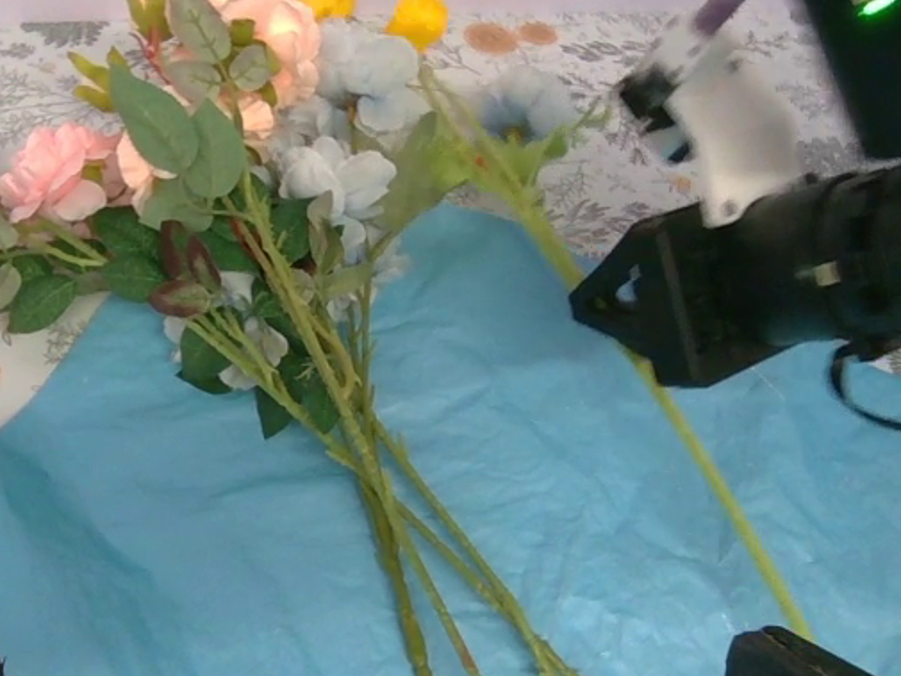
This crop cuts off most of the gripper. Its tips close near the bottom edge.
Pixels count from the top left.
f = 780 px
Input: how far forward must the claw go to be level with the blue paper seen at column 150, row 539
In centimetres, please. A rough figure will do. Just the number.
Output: 21
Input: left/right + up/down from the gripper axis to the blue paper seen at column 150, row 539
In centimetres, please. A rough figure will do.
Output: left 9, then down 13
